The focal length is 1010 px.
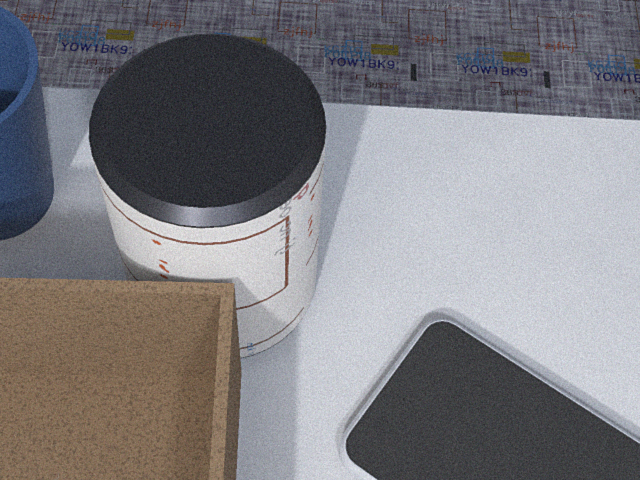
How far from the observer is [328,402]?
0.384 meters

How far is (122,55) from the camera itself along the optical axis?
1.278 m

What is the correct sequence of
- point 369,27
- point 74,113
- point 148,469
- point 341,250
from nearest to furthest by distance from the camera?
point 148,469, point 341,250, point 74,113, point 369,27

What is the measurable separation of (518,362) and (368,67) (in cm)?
93.4

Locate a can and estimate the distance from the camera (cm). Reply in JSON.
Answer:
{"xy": [216, 174], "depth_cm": 30.2}

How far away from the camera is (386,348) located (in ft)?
1.298

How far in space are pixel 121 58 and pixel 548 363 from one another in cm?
98.4

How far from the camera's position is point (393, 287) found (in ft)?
1.341

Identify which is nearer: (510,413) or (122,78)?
(122,78)

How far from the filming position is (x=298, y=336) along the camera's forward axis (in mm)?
397

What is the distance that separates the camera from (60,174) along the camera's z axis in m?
0.430

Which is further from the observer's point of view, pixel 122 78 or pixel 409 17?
pixel 409 17

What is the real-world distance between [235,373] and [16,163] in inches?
4.46

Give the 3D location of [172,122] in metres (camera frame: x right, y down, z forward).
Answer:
(-0.045, -0.036, 0.310)

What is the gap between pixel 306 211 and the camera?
0.323 meters

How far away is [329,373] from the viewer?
0.389 meters

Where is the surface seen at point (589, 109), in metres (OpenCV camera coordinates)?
(0.337, -0.163, 1.263)

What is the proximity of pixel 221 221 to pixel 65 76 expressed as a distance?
1022 mm
